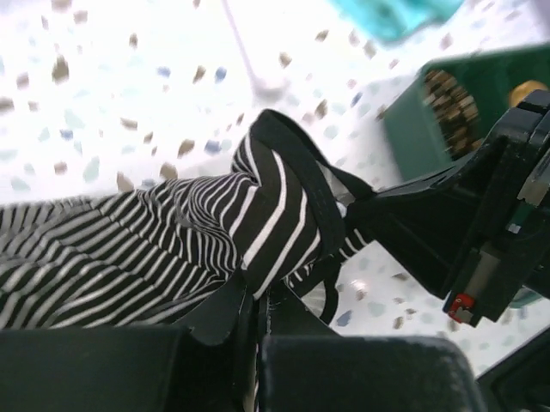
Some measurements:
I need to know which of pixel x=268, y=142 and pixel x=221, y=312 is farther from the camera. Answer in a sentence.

Of pixel x=268, y=142 and pixel x=221, y=312, the one sitting further away is pixel x=268, y=142.

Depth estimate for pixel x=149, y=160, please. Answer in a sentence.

The estimated depth of pixel x=149, y=160 from the camera is 12.5 in.

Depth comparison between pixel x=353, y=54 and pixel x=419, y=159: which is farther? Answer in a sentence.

In terms of distance to the camera, between pixel x=353, y=54 and pixel x=419, y=159 the larger belongs to pixel x=353, y=54.

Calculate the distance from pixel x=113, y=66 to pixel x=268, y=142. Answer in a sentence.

A straight line from pixel x=113, y=66 to pixel x=268, y=142 would be 10.9 in long.

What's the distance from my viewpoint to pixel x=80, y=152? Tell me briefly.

The image puts pixel x=80, y=152 at a depth of 11.9 in.

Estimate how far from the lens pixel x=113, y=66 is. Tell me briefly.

Pixel x=113, y=66 sits 12.7 in from the camera.

